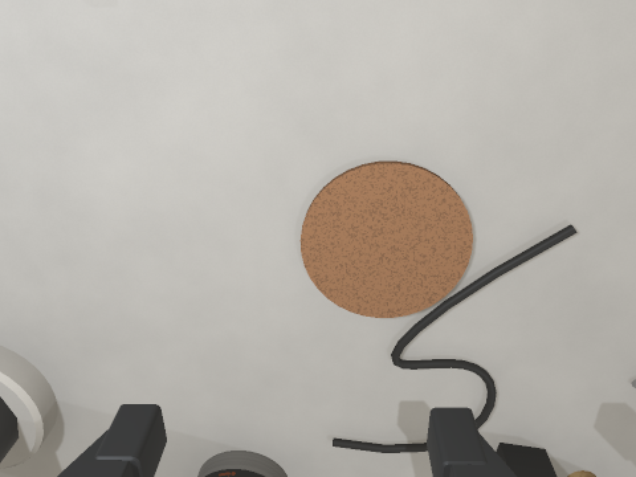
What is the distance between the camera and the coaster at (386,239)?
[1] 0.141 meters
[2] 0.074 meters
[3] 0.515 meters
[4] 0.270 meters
4
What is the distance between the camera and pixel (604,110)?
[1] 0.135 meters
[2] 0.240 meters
2
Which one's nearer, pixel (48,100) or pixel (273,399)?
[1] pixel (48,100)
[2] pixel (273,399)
1
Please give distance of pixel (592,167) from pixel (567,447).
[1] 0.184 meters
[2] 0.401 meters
1
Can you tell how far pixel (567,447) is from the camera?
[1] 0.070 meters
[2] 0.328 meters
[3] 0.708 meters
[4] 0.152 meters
2
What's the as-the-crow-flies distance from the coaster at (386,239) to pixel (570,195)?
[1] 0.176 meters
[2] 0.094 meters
2
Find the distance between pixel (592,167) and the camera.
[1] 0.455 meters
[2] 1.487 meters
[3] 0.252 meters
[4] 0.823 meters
3
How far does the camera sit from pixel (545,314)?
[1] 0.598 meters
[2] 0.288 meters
2
